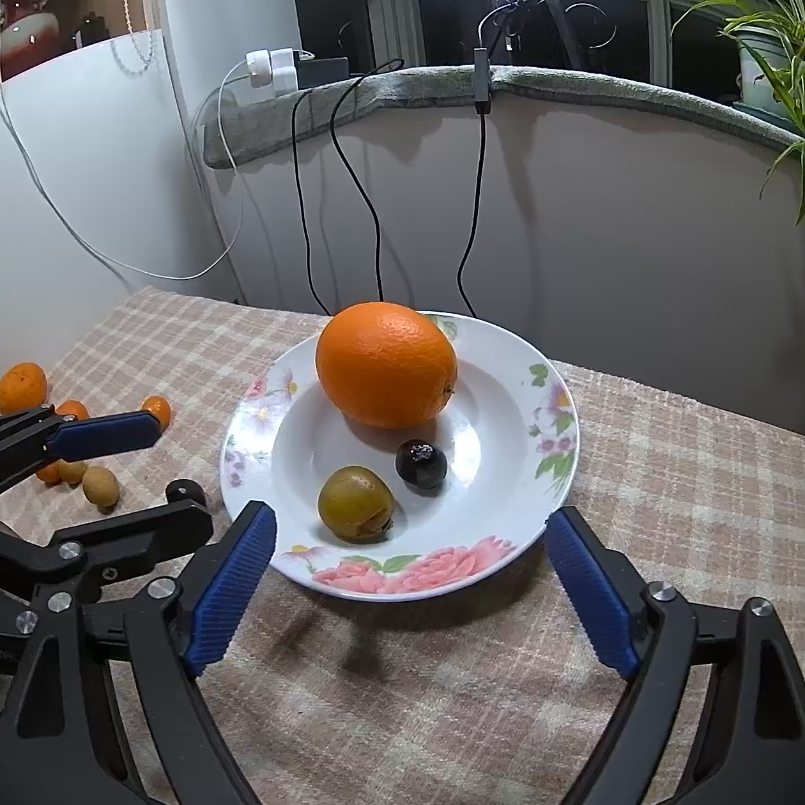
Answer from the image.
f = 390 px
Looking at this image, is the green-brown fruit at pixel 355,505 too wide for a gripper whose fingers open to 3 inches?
no
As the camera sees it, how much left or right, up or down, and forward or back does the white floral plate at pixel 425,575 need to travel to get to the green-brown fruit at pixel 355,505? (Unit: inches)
left by 1.1 inches, up by 0.9 inches, forward by 0.9 inches
